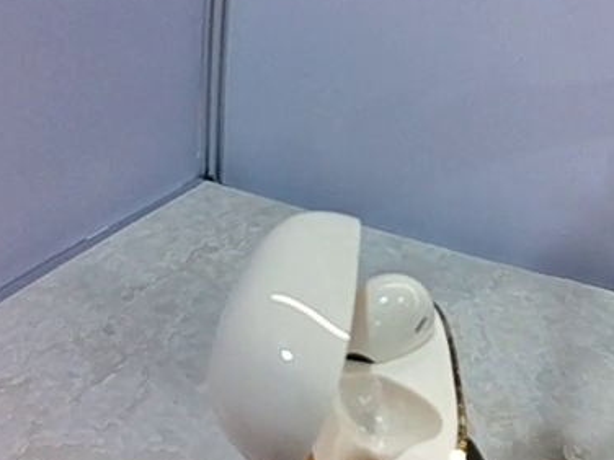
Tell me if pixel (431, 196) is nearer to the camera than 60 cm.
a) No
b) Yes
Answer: a
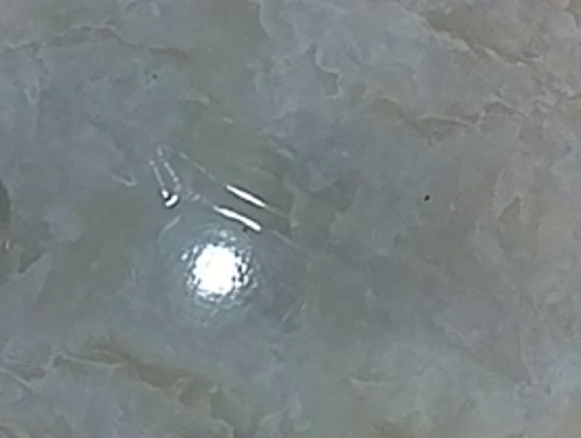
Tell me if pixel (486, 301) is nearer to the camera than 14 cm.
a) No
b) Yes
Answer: a
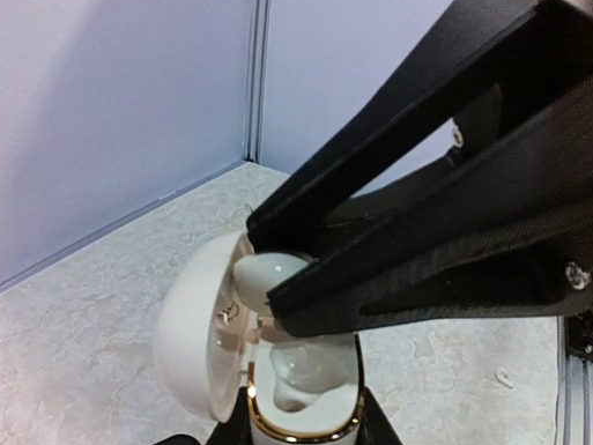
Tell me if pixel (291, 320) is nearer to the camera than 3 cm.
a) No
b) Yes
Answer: a
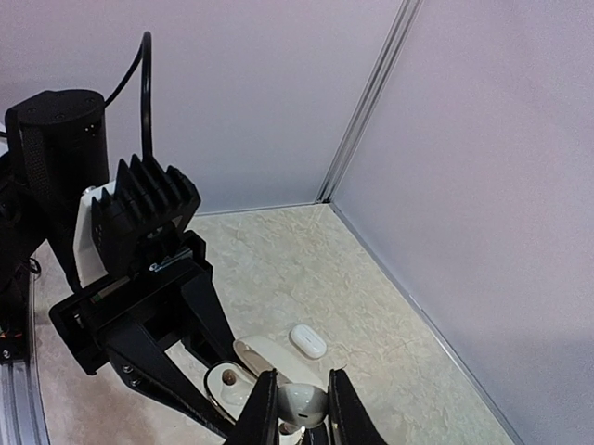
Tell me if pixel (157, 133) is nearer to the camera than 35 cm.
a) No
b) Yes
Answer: a
